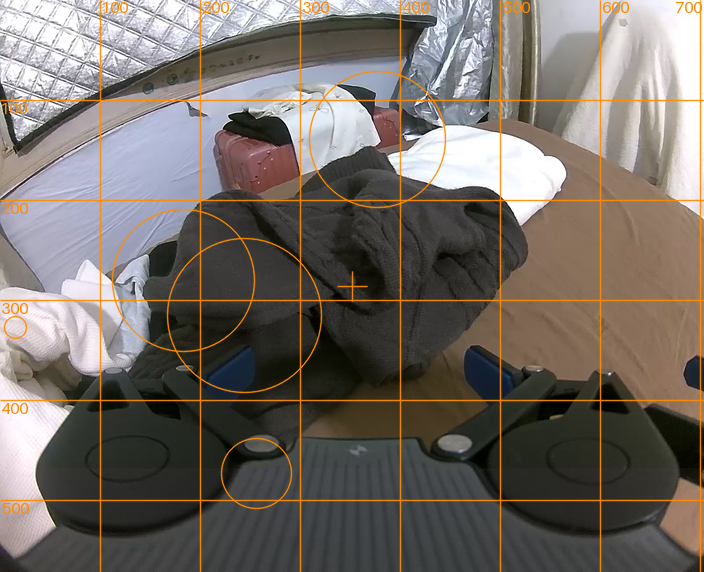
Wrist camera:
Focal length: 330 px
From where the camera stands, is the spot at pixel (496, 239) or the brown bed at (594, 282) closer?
The spot at pixel (496, 239).
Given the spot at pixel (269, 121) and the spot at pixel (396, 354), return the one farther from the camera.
The spot at pixel (269, 121).
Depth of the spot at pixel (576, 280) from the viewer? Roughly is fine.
39 centimetres.
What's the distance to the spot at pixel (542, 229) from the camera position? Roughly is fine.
47 centimetres.
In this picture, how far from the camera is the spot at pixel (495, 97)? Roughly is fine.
114 centimetres.
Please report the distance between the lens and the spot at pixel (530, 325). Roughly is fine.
36 centimetres.
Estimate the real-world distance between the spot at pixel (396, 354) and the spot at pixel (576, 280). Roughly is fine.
30 centimetres.
